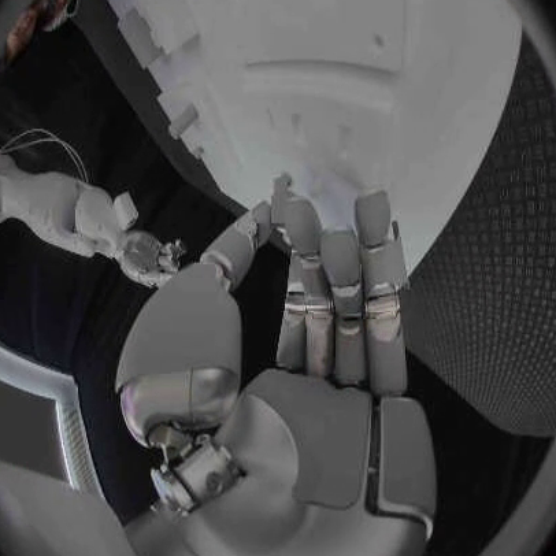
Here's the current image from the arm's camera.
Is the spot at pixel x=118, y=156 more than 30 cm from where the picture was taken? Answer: yes
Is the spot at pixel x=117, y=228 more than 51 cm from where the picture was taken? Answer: no
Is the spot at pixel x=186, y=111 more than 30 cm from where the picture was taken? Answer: no
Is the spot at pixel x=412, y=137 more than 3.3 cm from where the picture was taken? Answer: yes
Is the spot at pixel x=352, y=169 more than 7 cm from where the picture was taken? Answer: yes
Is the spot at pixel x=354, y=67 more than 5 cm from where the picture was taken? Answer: yes
